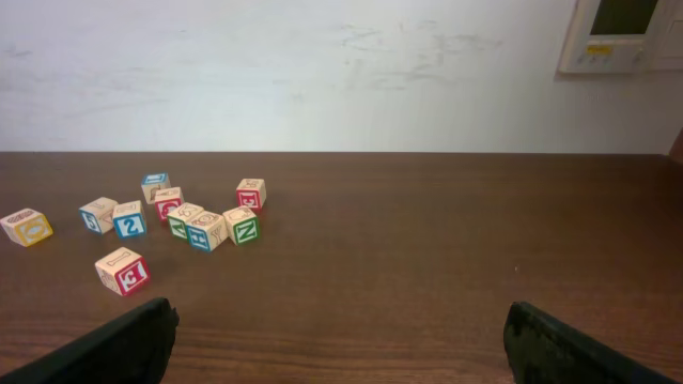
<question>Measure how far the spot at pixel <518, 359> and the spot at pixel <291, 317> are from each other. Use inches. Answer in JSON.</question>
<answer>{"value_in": 9.8}</answer>
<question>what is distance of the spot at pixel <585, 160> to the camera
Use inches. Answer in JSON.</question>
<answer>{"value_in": 23.4}</answer>
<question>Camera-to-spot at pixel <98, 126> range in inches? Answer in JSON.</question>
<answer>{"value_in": 24.2}</answer>
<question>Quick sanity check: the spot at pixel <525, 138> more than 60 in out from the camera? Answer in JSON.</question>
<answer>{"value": false}</answer>
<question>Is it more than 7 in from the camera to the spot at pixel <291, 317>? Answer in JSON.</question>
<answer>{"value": true}</answer>
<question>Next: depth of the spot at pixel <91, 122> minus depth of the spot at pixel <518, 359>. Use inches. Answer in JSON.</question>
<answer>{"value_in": 20.5}</answer>
